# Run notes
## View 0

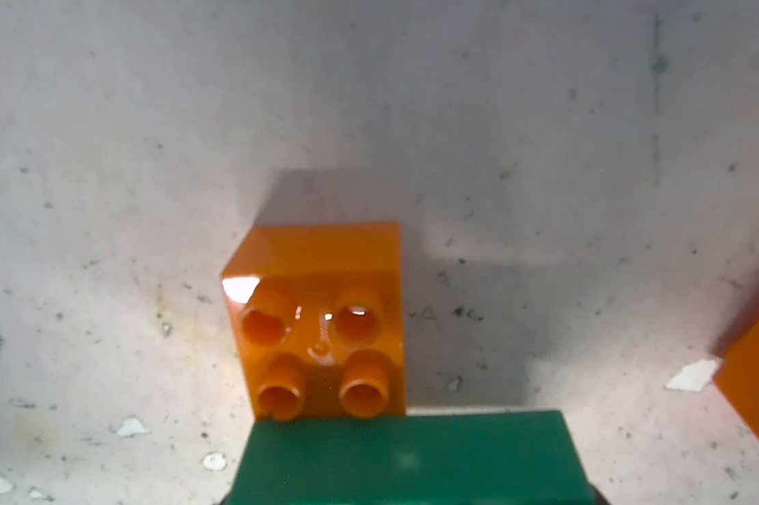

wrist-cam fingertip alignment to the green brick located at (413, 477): Right: 0.2 cm and up: 2.0 cm.
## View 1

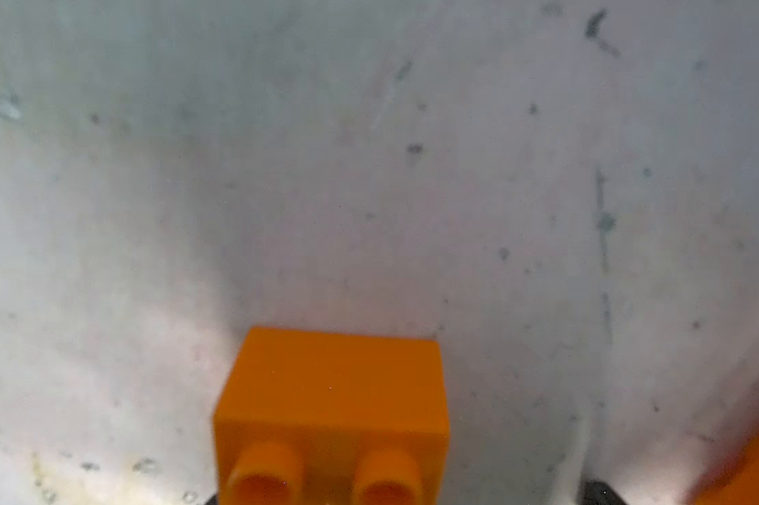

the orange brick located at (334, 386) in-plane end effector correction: Left: 1.0 cm and up: 4.0 cm.
